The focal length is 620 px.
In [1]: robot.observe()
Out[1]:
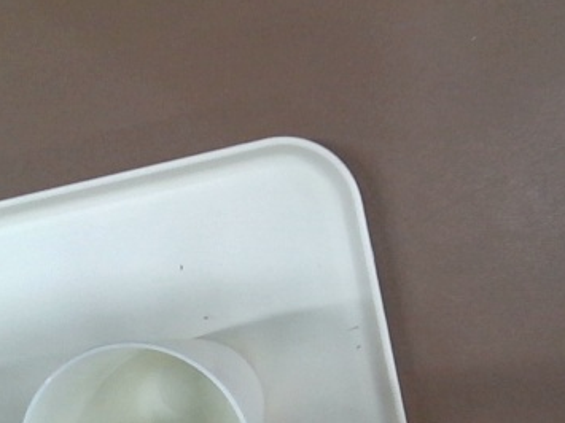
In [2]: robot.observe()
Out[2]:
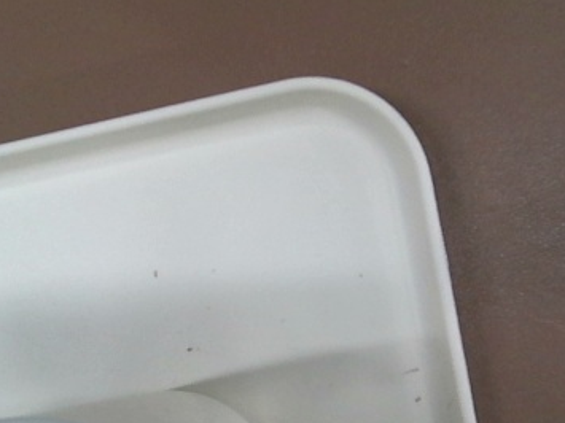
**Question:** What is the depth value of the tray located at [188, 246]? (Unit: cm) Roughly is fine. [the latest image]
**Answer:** The distance from the camera to the tray located at [188, 246] is 18 cm.

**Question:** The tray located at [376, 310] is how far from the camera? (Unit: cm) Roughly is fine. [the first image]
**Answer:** Along the camera's viewing axis, the tray located at [376, 310] is 26 cm out.

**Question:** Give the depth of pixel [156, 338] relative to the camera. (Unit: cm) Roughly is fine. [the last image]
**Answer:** Relative to the camera, pixel [156, 338] sits at a depth of 18 cm.

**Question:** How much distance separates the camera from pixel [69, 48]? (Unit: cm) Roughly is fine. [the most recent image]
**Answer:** Pixel [69, 48] appears at a camera distance of 20 cm.

